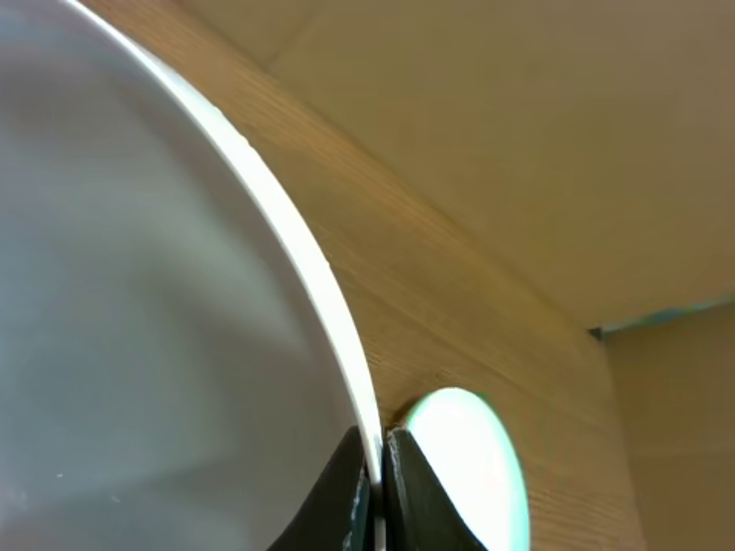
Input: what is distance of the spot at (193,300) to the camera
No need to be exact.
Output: 11 centimetres
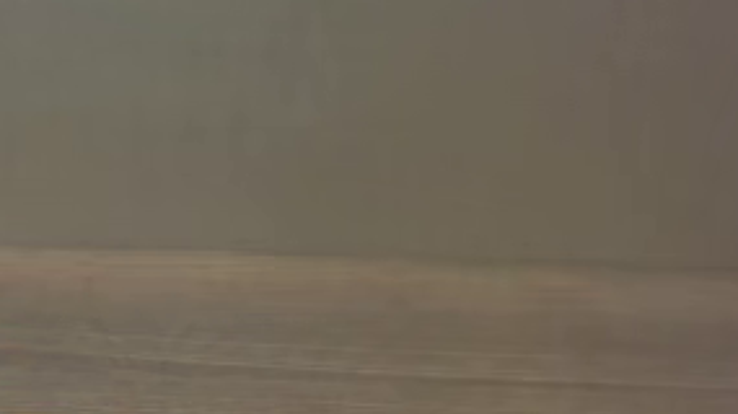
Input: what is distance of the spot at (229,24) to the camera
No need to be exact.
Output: 56 centimetres
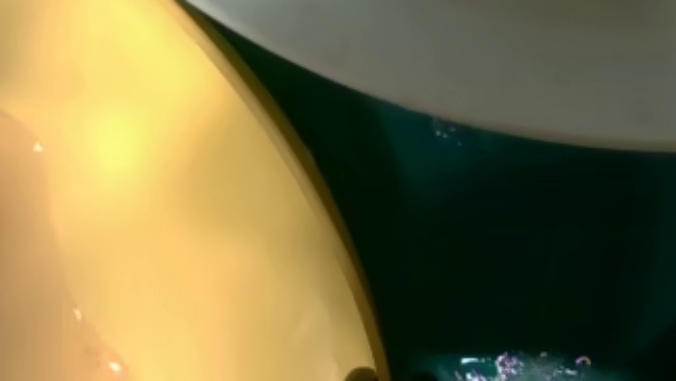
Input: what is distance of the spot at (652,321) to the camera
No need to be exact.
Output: 10 centimetres
